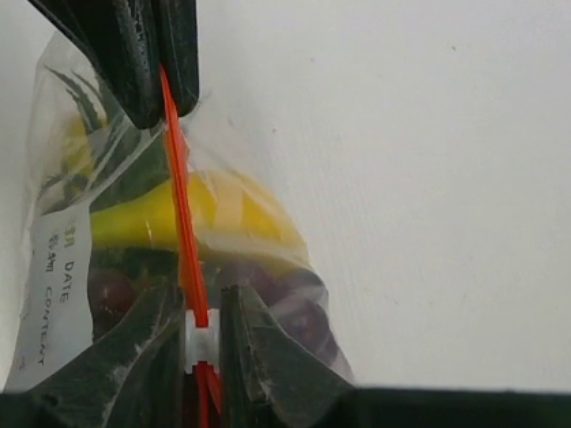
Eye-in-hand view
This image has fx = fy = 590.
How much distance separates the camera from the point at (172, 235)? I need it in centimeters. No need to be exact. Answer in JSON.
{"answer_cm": 17}
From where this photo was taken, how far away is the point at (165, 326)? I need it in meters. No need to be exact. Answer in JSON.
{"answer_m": 0.11}
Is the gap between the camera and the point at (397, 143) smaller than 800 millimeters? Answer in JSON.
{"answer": true}
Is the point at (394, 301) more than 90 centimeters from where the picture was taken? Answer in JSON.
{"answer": false}
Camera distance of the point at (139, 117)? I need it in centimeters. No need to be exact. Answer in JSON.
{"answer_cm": 16}
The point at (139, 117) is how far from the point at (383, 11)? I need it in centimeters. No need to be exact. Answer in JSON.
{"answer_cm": 38}
